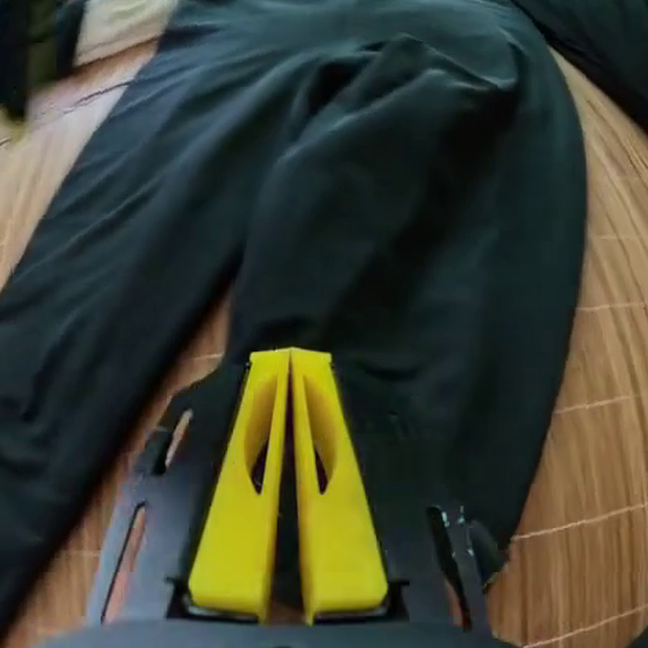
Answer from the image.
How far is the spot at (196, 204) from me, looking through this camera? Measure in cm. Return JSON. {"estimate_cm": 33.0}
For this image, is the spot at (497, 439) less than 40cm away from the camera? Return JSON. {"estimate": true}
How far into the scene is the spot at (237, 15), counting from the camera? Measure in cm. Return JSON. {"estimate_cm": 45.6}
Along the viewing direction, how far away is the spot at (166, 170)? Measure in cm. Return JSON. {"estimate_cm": 34.7}
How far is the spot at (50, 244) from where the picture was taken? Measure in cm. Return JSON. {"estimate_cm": 34.6}
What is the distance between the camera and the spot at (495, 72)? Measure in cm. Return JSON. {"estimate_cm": 36.7}
